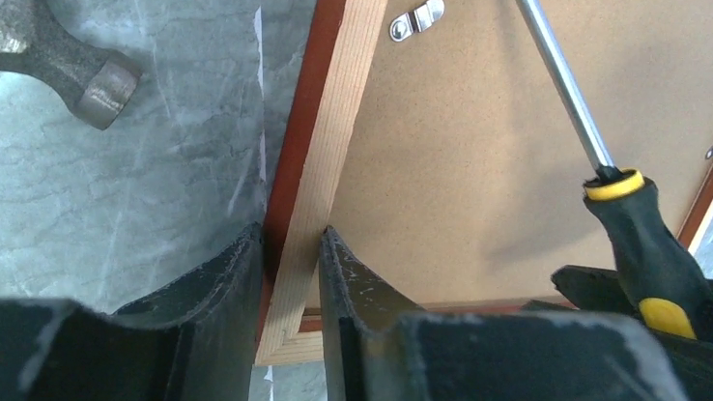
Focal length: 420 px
the small metal clip @ (413, 21) along-axis distance ahead of gripper ... 0.052 meters.
camera depth of the black-and-yellow screwdriver @ (663, 282) ... 0.138 meters.
side shift to align with the small metal clip @ (413, 21) ... 0.041 meters right.
the black-and-yellow screwdriver @ (663, 282) lateral position vs fingertips ... 0.125 meters right.
